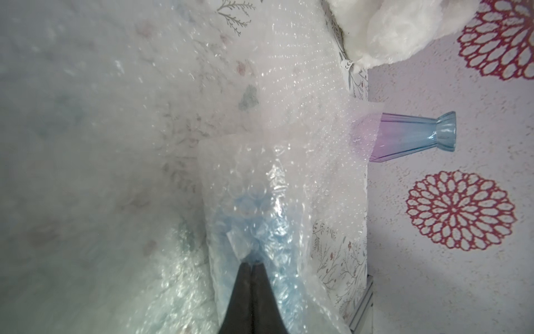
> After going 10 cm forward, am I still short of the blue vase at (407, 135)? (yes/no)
yes
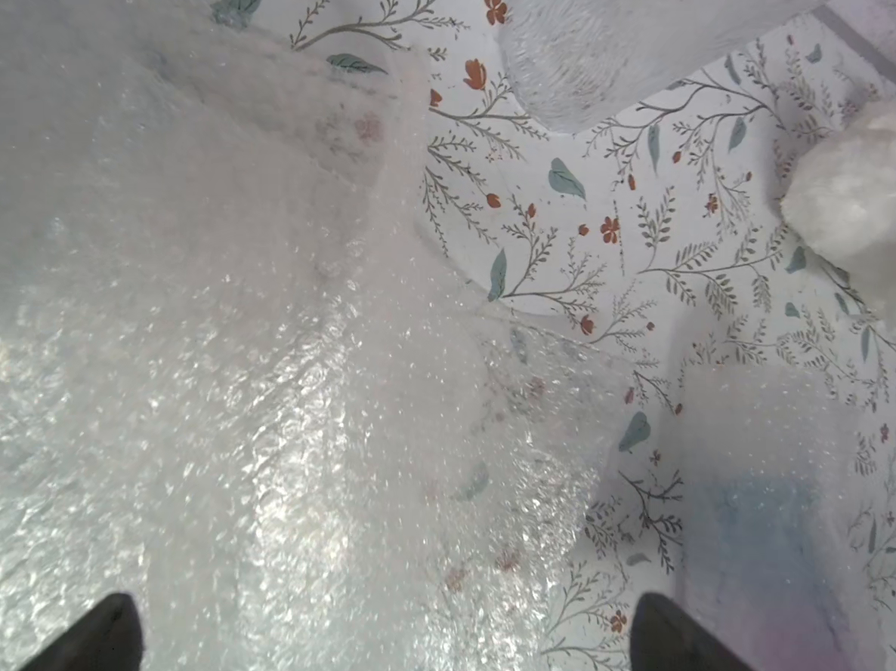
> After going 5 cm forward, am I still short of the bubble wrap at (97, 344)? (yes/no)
yes
